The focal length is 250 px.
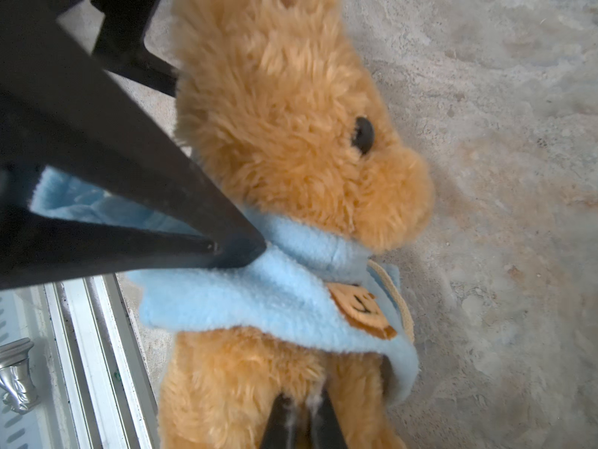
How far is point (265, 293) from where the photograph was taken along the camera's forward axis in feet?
0.258

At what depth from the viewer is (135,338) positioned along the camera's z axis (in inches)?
7.85

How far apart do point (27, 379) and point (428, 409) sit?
0.971ft

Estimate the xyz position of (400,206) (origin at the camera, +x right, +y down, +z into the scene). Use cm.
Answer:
(3.9, -0.6, 9.9)

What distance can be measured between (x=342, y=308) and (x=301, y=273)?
0.67 inches

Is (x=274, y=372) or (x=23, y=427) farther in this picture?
(x=23, y=427)

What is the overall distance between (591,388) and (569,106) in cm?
16.4

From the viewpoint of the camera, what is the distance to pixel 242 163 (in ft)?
0.291

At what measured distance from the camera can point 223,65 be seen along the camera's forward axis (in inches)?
3.69

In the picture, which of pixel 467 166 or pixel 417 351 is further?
pixel 467 166

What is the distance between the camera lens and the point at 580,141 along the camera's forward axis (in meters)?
0.169

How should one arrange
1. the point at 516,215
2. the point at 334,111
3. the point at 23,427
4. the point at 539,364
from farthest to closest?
the point at 23,427 > the point at 516,215 > the point at 539,364 > the point at 334,111

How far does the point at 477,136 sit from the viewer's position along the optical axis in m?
0.183

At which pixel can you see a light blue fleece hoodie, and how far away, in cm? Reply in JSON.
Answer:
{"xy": [261, 303], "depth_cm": 7.6}

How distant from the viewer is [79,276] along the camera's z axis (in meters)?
0.056

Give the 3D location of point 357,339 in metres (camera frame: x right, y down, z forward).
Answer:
(0.018, 0.033, 0.076)

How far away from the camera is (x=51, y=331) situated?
21.0 centimetres

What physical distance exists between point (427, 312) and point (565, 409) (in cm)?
8.3
